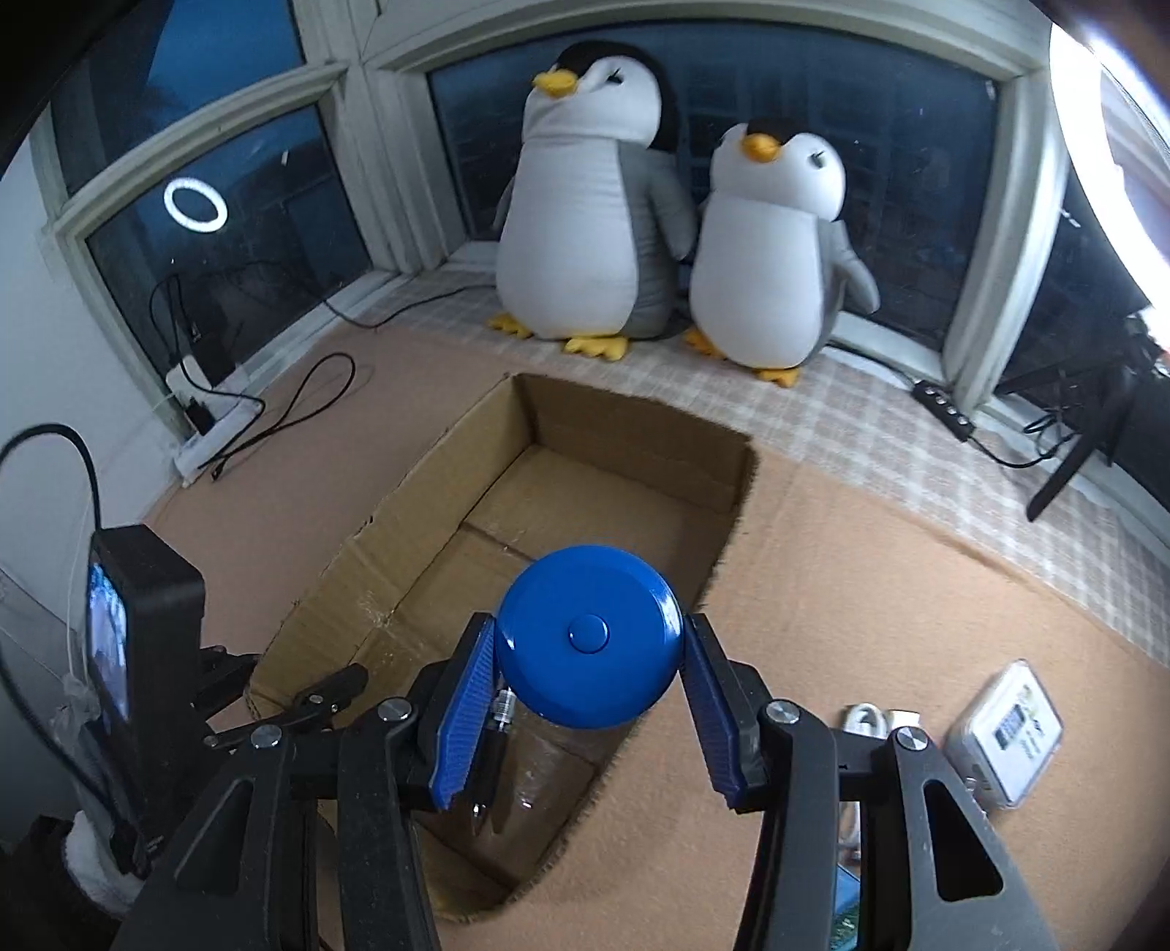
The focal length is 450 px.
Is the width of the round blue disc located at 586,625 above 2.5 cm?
yes
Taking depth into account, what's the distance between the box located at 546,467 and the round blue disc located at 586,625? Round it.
20 cm
